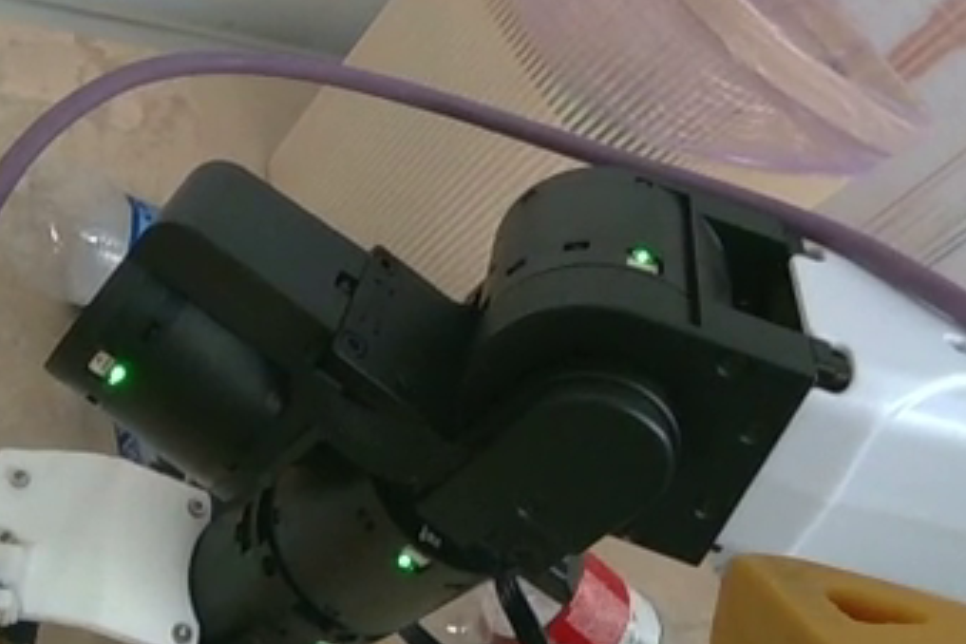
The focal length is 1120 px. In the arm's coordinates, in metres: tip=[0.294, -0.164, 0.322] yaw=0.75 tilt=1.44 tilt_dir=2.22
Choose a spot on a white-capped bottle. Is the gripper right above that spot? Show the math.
White-capped bottle: pixel (75, 226)
Where the gripper would land: below the image
Error right in the image ≈ 0.035 m
Error up in the image ≈ 0.349 m
Image right, in the arm's axes = (cos(yaw), sin(yaw)) = (cos(0.75), sin(0.75)) = (0.732, 0.682)
Image up, in the arm's axes = (-sin(yaw), cos(yaw)) = (-0.682, 0.732)
Move = error right · image right + error up · image up = 0.035 · (0.732, 0.682) + 0.349 · (-0.682, 0.732) = (-0.212, 0.279) m
Goal = tip + move = (0.294, -0.164) + (-0.212, 0.279) = (0.082, 0.115) m
Distance to move = √((-0.212)² + 0.279²) = 0.350 m
Lined up (within 0.02 m)? 0.350 ≥ 0.02, so no
